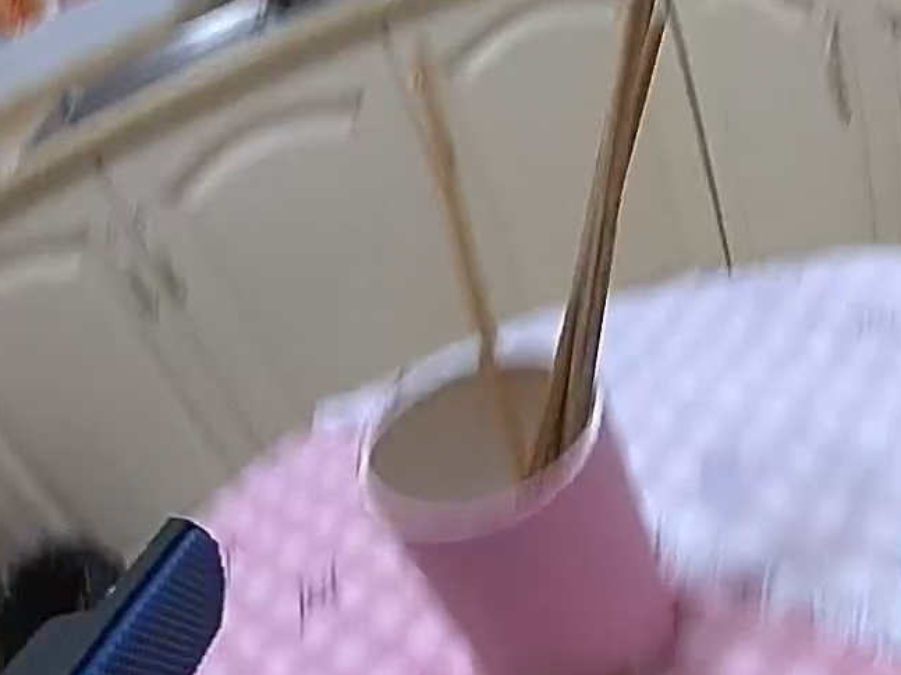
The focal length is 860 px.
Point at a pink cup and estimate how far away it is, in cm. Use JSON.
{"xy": [542, 572], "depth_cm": 24.5}
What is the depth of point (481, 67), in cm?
119.9
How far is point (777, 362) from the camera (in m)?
0.41
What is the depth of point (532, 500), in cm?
23.2
